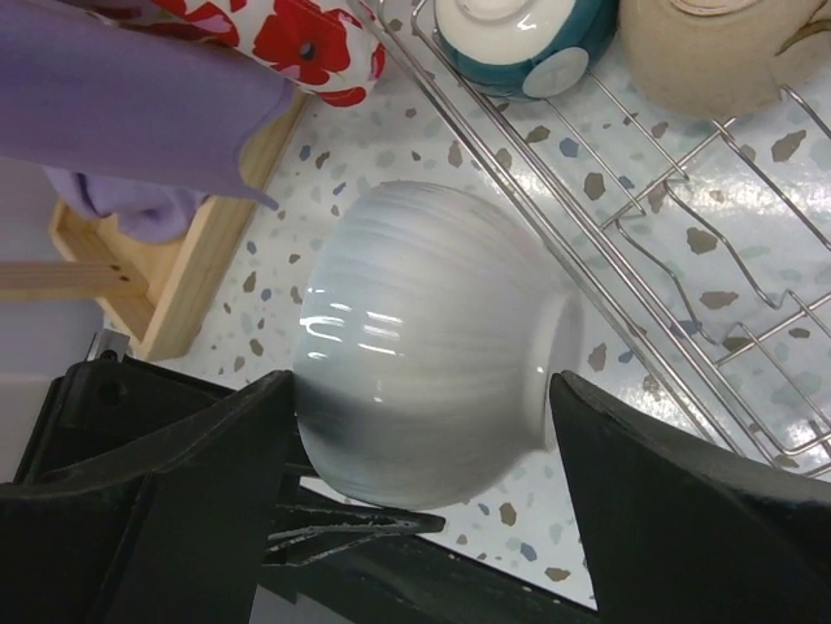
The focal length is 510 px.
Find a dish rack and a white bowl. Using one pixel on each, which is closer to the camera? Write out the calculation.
Dish rack: at (656, 254), depth ~ 33.6 cm
White bowl: at (416, 352), depth ~ 13.3 cm
Comparison: 13.3 < 33.6
Closer: white bowl
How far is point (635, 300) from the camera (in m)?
0.346
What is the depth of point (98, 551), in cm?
6.1
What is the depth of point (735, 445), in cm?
32.1
